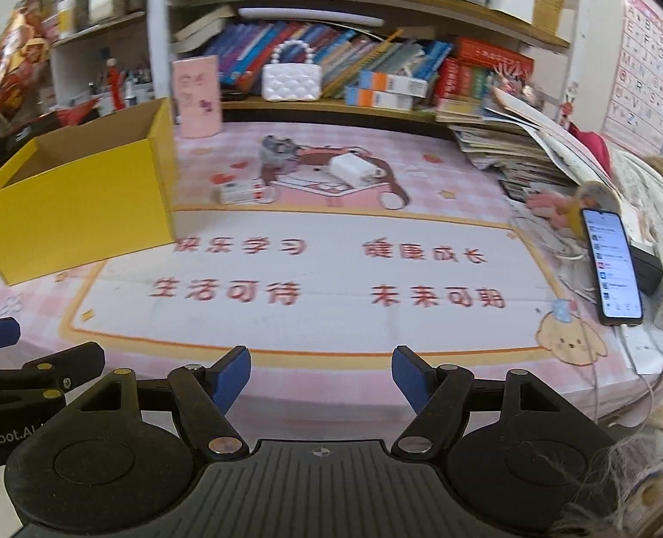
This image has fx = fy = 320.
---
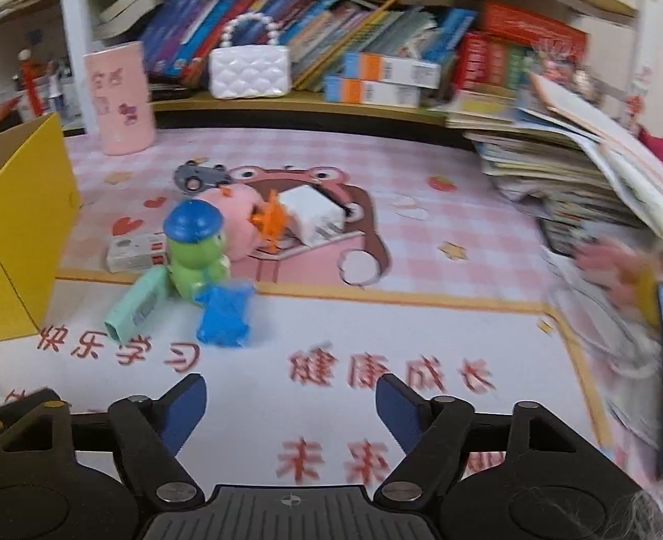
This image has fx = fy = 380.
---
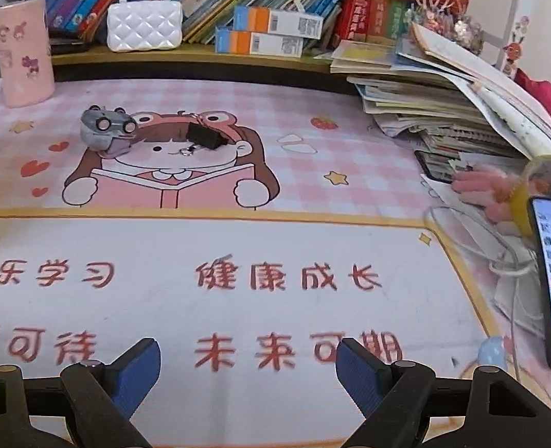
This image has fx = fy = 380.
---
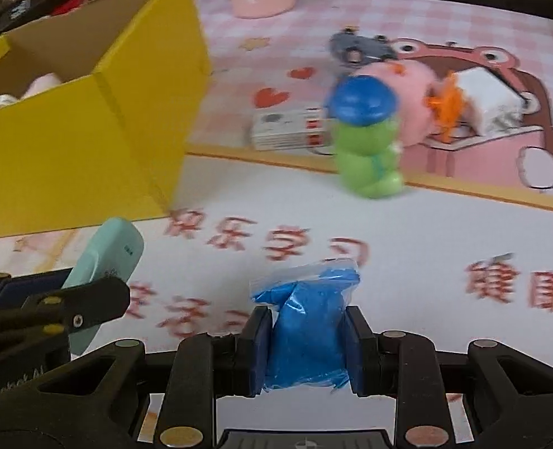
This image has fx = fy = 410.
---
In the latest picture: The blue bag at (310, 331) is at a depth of 11.7cm.
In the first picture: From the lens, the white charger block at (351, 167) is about 41.0cm away.
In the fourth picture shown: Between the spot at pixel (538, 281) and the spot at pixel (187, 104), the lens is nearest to the spot at pixel (538, 281).
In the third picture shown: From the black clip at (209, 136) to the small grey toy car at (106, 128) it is 10.9cm.
